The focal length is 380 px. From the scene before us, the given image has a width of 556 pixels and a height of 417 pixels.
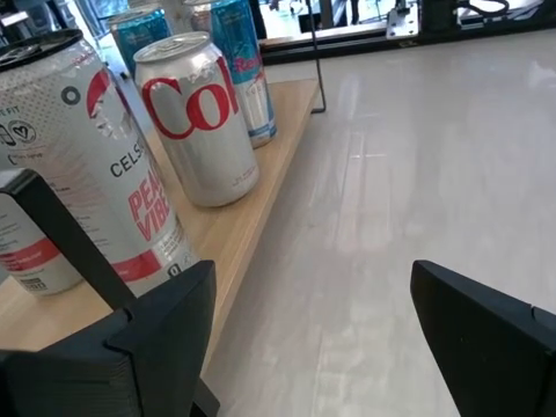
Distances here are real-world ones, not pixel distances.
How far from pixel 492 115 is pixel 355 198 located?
20.2 centimetres

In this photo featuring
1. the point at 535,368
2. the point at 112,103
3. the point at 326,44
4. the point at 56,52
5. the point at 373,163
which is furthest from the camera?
the point at 326,44

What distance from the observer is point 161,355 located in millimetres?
70

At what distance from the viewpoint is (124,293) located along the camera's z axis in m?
0.159

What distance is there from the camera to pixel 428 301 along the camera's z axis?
9.6cm

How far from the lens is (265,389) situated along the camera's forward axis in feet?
0.784

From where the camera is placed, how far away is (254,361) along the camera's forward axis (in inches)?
10.06

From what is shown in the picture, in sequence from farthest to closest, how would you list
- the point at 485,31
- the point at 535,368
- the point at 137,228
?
the point at 485,31
the point at 137,228
the point at 535,368

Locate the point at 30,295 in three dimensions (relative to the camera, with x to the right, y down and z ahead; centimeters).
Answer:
(-18.4, 6.5, 27.6)

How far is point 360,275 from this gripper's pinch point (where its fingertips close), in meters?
0.194

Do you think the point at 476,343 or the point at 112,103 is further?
the point at 112,103

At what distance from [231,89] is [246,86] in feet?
0.231

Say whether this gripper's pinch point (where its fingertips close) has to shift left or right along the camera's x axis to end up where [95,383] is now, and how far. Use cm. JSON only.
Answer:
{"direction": "left", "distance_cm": 3.5}

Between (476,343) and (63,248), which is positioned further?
(63,248)

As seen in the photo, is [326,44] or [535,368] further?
[326,44]

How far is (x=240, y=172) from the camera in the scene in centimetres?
30.0

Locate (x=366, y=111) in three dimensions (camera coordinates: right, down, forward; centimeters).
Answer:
(11.5, -12.6, 48.9)

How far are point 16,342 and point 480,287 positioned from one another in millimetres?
281

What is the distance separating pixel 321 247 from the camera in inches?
12.78

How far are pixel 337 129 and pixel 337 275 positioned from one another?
232 mm

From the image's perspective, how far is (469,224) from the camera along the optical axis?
309 millimetres

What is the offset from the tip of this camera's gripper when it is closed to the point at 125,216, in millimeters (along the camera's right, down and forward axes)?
(-92, -16, 91)

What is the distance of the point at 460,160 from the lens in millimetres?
373

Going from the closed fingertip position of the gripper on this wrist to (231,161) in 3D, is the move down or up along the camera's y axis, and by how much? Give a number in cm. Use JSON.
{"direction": "up", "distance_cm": 5.6}

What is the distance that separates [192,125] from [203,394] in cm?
17.3

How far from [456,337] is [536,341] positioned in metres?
0.023

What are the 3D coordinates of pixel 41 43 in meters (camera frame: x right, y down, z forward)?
(-0.108, -0.075, 0.170)
